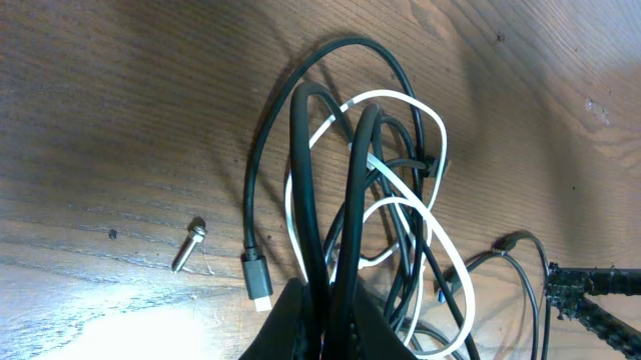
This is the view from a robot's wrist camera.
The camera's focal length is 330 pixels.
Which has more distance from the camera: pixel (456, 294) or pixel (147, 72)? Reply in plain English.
Of pixel (147, 72) and pixel (456, 294), the camera is farther from pixel (456, 294).
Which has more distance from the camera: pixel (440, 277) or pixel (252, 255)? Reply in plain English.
Of pixel (252, 255) and pixel (440, 277), the camera is farther from pixel (440, 277).
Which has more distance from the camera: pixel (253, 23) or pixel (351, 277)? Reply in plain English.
Of pixel (351, 277) and pixel (253, 23), the camera is farther from pixel (253, 23).
